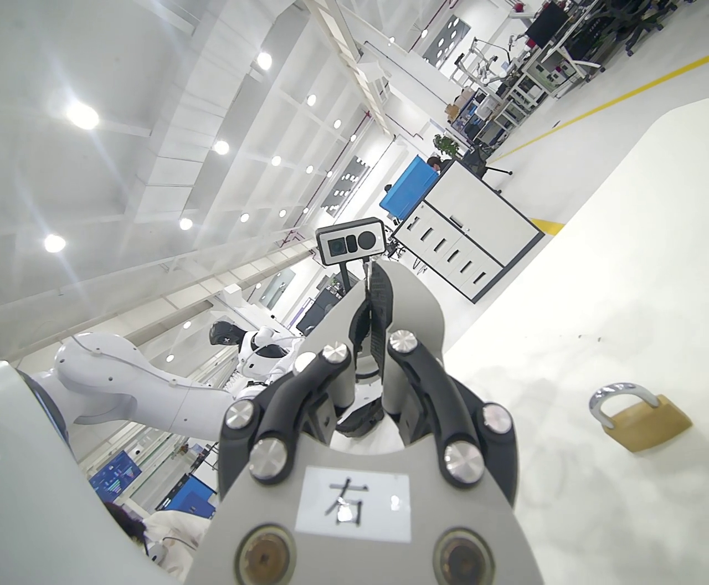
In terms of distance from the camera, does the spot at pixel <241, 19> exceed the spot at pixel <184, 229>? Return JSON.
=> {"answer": false}
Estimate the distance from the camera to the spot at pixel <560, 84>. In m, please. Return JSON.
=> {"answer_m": 4.21}
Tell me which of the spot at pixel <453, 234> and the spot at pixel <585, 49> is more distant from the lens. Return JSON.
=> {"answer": "spot at pixel <585, 49>"}
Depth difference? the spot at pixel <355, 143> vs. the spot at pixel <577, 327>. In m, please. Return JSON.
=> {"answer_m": 5.97}
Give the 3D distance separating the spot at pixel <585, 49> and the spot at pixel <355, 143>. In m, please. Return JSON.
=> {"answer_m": 4.40}
